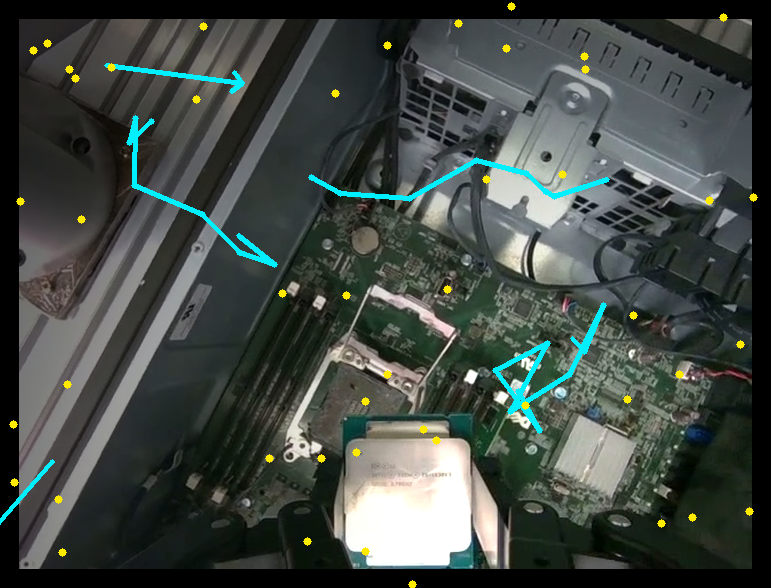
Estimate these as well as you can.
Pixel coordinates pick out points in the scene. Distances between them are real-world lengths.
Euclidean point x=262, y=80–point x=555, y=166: 158 mm
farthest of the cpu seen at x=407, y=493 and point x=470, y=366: point x=470, y=366
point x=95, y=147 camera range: 333 mm
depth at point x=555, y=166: 248 mm
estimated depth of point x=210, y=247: 181 mm
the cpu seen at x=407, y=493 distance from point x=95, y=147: 337 mm
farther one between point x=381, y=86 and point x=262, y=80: point x=381, y=86
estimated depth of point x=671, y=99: 250 mm
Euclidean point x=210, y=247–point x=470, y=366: 204 mm
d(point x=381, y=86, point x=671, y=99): 187 mm
